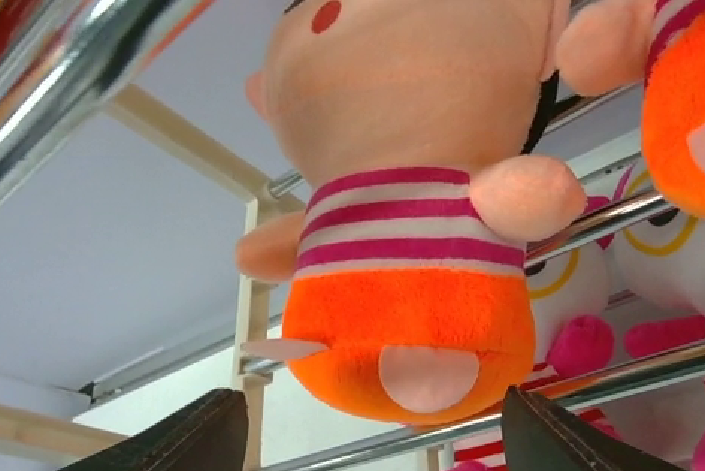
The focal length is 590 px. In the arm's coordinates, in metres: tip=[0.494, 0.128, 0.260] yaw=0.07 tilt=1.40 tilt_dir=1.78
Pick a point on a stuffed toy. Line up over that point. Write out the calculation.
Stuffed toy: at (405, 84)
Spot straight below the gripper: (415, 417)
Gap right in the image ≈ 0.020 m
Gap up in the image ≈ 0.095 m
Image right, in the arm's axes = (cos(yaw), sin(yaw)) = (cos(0.07), sin(0.07)) = (0.998, 0.070)
Image up, in the arm's axes = (-sin(yaw), cos(yaw)) = (-0.070, 0.998)
Move = gap right · image right + gap up · image up = 0.020 · (0.998, 0.070) + 0.095 · (-0.070, 0.998) = (0.013, 0.096) m
Goal = tip + move = (0.494, 0.128) + (0.013, 0.096) = (0.507, 0.224) m
Length of the move = √(0.013² + 0.096²) = 0.097 m
Lined up before the move (within 0.02 m)? 0.097 ≥ 0.02, so no
